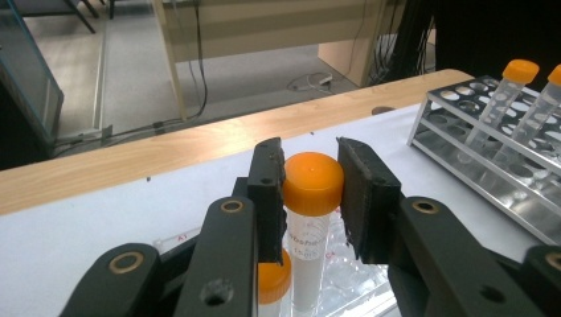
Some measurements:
[request] Which of these is closer to the viewer: the spot at pixel [492, 48] or the spot at pixel [228, 206]? Answer in a sentence.
[reply] I'd say the spot at pixel [228, 206].
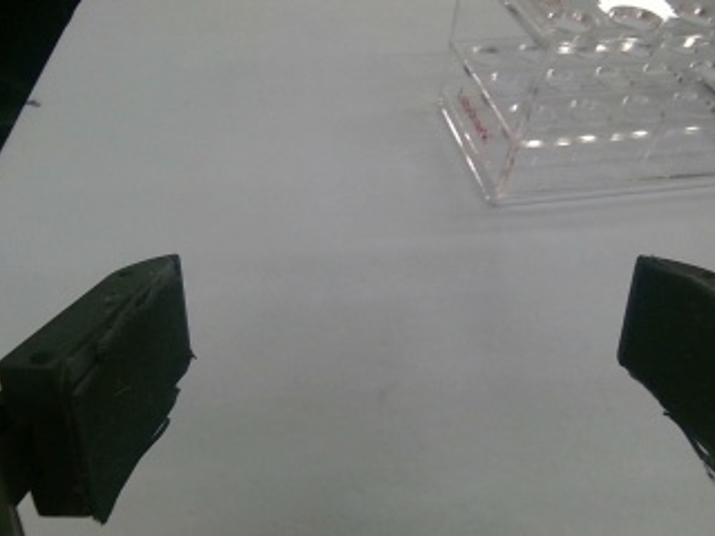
[request] Which of these is closer to the viewer: the spot at pixel [671, 166] or the spot at pixel [267, 347]? Answer in a sentence.
[reply] I'd say the spot at pixel [267, 347].
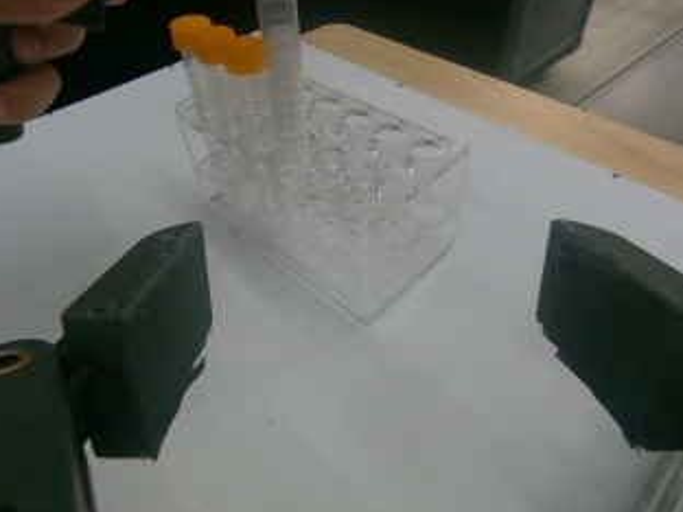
[request] Which of these is closer to the viewer: the spot at pixel [322, 300] or the spot at pixel [12, 79]? Answer in a sentence.
[reply] I'd say the spot at pixel [12, 79].
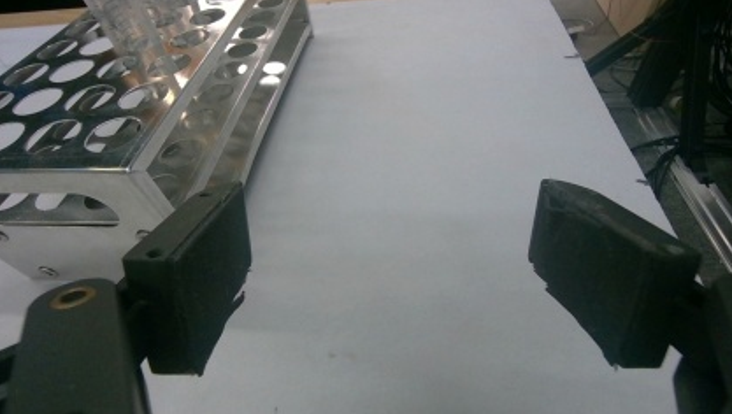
[request] Which of these is closer to the viewer: the spot at pixel [357, 272] or the spot at pixel [455, 165]? Answer in a sentence.
[reply] I'd say the spot at pixel [357, 272].
